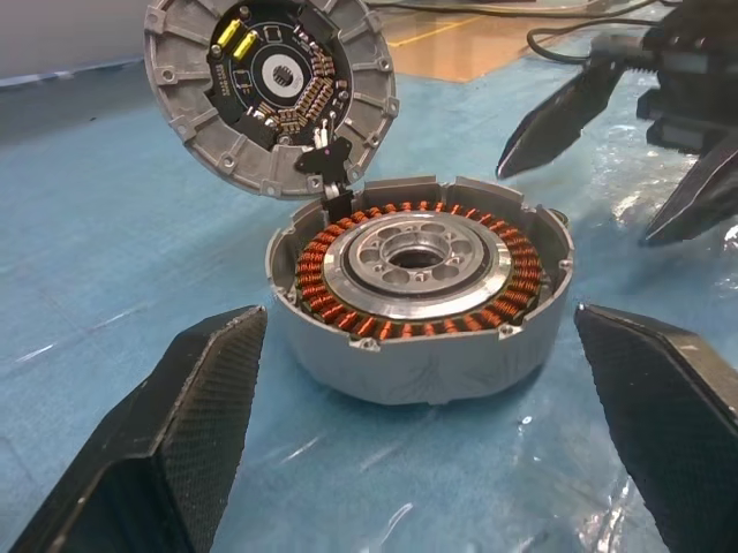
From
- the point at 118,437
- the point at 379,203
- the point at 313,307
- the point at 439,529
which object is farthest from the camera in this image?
the point at 379,203

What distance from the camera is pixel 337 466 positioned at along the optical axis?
0.120m

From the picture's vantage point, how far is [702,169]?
0.154 metres

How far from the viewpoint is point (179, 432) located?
63 mm

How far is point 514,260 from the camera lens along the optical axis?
5.66 inches

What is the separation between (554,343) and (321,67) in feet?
0.433

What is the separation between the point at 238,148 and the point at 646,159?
0.228 meters

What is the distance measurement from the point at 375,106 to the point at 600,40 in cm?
11.3

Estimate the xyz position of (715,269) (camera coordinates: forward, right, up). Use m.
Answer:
(0.174, 0.133, 0.004)

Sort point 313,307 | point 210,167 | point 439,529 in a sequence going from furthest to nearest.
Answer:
point 210,167 > point 313,307 > point 439,529

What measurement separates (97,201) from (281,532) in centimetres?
22.6

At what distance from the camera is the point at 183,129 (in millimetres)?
148

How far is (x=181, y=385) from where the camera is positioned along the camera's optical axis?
68 mm

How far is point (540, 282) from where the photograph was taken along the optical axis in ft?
0.447

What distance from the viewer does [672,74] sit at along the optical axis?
189mm

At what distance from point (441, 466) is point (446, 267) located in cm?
5.8

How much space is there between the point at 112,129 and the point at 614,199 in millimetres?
358

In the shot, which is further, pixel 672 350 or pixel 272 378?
pixel 272 378

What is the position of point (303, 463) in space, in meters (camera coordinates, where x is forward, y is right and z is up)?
(0.121, -0.018, -0.049)

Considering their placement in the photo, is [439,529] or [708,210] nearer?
[439,529]

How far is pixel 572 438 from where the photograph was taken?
121 mm

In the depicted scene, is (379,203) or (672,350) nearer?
(672,350)

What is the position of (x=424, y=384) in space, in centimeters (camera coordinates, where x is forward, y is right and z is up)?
(11.8, 1.4, -2.7)
